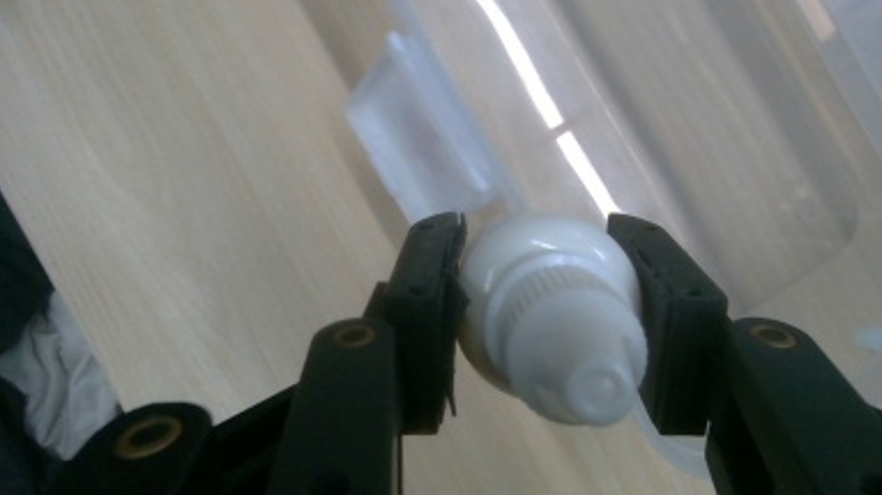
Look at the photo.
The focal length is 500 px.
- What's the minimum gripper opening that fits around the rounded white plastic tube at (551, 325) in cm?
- 2.8 cm
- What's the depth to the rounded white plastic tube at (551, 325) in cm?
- 6.9 cm
